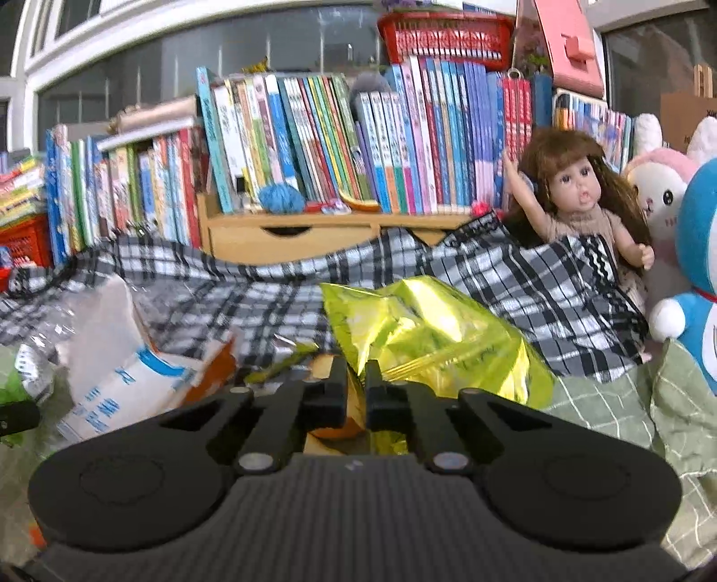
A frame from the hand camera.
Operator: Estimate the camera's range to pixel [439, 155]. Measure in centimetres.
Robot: Around 43 centimetres.
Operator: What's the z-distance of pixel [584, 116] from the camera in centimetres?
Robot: Around 33 centimetres.
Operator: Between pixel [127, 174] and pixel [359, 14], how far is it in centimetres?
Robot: Around 53 centimetres.
